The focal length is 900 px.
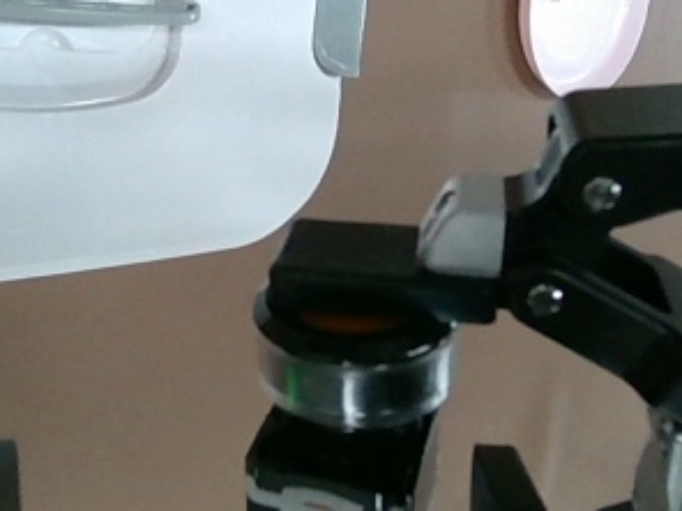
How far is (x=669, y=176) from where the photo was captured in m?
0.129

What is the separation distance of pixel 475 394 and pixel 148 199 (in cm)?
54.7

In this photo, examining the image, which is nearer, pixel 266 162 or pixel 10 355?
pixel 266 162

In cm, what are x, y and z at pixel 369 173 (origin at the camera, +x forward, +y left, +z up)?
(69.2, -2.2, 6.4)

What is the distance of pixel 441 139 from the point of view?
0.734 meters

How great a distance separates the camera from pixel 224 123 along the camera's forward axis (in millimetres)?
405

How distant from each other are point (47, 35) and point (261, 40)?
0.103m

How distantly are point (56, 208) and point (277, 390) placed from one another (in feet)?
0.799

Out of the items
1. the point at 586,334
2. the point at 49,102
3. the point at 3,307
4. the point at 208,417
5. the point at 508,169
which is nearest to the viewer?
the point at 586,334

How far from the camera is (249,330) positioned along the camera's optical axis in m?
0.656

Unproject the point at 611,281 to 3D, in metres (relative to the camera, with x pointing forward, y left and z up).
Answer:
(0.144, -0.043, -0.004)

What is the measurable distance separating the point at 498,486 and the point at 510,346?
29.99 inches

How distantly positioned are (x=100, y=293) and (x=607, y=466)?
74.4cm

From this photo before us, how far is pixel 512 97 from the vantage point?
0.783 metres

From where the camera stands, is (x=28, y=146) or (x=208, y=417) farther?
(x=208, y=417)

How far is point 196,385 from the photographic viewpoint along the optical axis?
0.637 m

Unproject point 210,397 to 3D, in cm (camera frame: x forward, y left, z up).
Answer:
(64.9, 9.4, -10.0)

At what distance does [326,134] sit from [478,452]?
0.308 metres

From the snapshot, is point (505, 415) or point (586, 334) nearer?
point (586, 334)

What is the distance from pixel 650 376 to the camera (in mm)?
145

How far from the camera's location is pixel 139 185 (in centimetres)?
38.7

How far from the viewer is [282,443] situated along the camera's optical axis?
154 millimetres

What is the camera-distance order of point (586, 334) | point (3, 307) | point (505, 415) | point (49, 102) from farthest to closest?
point (505, 415) → point (3, 307) → point (49, 102) → point (586, 334)
